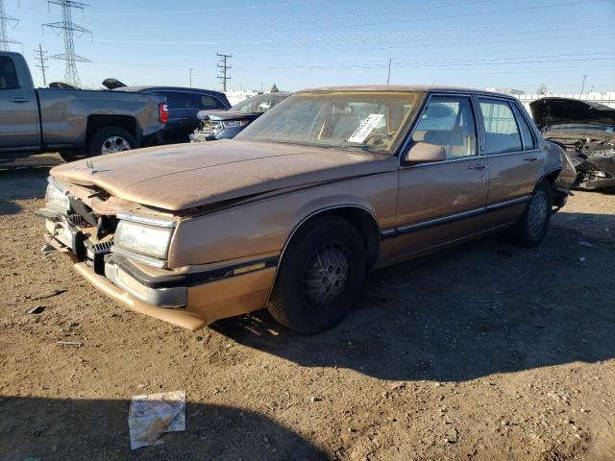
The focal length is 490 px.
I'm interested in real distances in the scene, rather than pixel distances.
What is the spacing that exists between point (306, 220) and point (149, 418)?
53.6 inches

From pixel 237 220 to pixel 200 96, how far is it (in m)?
10.7

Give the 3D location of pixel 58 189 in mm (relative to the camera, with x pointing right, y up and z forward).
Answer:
(-1767, 289, 3439)

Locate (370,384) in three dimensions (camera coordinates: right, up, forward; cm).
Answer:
(36, -88, 278)

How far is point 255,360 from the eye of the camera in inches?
117

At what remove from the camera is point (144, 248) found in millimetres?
2547

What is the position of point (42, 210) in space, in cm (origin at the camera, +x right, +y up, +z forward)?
(-195, 14, 357)

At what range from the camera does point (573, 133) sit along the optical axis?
9.60m

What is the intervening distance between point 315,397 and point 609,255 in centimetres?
435

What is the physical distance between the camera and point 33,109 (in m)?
8.19

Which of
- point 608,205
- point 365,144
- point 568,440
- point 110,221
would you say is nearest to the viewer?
point 568,440

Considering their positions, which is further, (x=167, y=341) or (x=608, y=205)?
(x=608, y=205)

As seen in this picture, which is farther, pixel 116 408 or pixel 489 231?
pixel 489 231

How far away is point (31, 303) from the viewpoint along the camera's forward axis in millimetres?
3555

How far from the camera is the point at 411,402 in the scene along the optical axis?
2637 millimetres

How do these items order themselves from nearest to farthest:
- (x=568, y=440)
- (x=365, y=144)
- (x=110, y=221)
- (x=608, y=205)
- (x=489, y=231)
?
(x=568, y=440) < (x=110, y=221) < (x=365, y=144) < (x=489, y=231) < (x=608, y=205)

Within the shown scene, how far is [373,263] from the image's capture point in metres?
3.60

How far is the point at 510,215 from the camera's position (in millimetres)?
4977

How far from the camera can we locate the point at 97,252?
113 inches

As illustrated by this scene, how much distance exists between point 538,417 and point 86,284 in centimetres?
333

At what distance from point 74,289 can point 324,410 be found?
234cm

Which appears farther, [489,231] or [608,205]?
[608,205]

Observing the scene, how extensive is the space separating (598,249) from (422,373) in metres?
3.87
